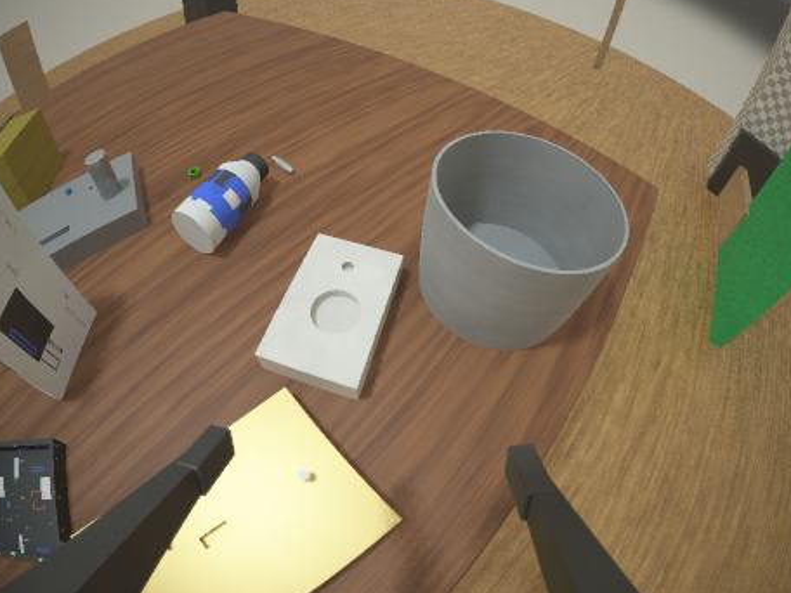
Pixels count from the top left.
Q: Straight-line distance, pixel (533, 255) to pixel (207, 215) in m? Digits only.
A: 0.28
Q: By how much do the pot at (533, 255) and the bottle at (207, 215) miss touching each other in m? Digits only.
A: 0.15
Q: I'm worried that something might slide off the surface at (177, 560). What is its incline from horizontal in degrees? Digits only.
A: 0
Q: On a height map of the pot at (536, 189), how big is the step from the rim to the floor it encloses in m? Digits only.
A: 0.10
